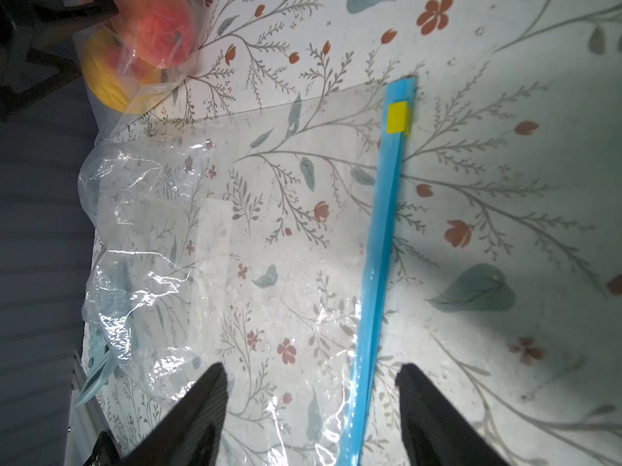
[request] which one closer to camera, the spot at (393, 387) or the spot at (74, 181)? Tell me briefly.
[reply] The spot at (393, 387), I think.
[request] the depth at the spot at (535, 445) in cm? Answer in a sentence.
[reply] That's 10 cm.
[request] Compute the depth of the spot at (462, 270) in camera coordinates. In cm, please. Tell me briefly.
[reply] About 12 cm.
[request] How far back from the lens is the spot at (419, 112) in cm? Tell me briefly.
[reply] Maybe 13 cm.
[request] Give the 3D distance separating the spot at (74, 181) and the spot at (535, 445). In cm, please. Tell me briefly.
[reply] roughly 64 cm
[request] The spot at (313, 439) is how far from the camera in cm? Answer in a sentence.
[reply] I'd say 17 cm.
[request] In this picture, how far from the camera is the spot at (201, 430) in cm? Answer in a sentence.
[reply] I'd estimate 8 cm.
